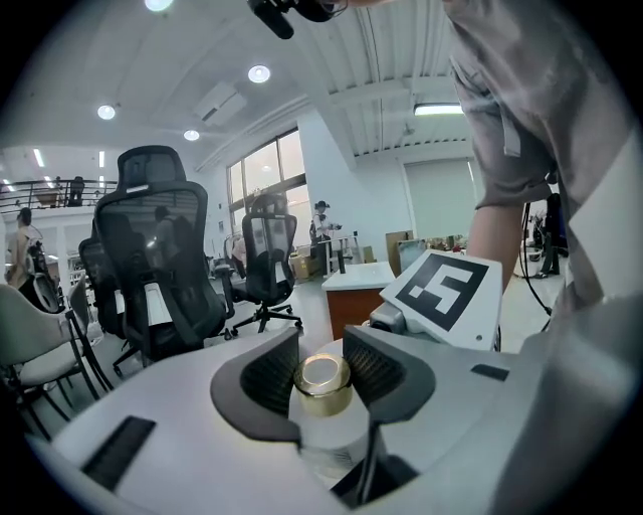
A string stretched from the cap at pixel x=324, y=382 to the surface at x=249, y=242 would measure 1.01 meters.
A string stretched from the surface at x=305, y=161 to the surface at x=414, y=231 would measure 3.12 meters.
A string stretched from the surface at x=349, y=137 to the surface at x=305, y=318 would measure 2.97 meters.
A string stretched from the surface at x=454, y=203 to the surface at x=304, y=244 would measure 3.86 meters.
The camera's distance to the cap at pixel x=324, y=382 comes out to 0.08 meters.
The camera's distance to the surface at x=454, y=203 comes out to 2.71 meters.
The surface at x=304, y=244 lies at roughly 4.07 meters from the camera.
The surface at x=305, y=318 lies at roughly 1.47 meters from the camera.
